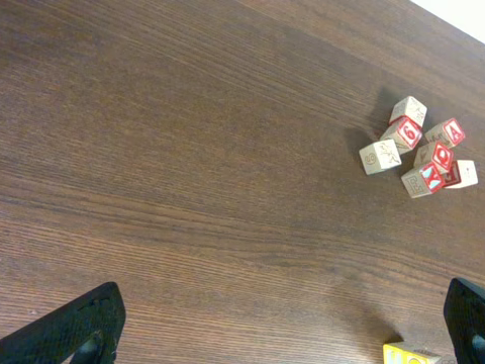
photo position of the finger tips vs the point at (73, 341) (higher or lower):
Higher.
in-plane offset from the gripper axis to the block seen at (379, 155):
10cm right and 6cm down.
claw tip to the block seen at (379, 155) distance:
30cm.
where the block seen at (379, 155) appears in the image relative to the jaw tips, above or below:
Above.
